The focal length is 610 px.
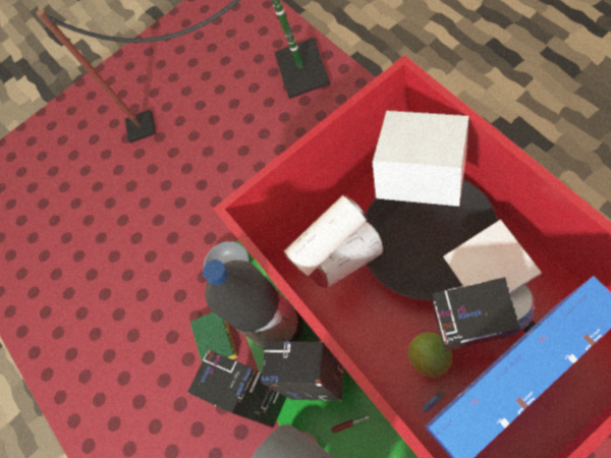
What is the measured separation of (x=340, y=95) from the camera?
4.131 feet

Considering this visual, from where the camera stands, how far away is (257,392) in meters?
0.90

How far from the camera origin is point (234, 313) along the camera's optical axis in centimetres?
85.5

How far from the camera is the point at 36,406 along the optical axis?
5.966 feet

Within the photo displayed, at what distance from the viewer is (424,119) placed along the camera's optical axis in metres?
0.92

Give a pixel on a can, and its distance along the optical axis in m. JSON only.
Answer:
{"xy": [325, 235], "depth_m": 0.917}

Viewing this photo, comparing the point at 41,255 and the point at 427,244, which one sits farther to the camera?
the point at 41,255

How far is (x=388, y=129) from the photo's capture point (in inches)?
36.25

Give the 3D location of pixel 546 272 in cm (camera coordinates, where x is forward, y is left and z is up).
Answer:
(100.6, -40.9, -7.3)

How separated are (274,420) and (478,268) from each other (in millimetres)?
417

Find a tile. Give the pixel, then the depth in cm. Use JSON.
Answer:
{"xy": [492, 259], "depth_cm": 93.3}

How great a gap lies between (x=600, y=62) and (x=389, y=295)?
125.6 centimetres

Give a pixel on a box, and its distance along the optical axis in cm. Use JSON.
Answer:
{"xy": [475, 313], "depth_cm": 83.6}

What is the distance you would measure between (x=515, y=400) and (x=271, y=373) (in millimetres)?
349

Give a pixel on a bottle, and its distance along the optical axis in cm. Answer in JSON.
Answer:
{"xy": [250, 302], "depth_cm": 85.3}

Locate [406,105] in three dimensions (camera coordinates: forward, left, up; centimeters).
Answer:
(107.7, -18.2, 22.2)

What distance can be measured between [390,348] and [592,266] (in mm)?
349

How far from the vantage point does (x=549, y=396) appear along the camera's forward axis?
0.93 m

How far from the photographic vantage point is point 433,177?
87.6cm
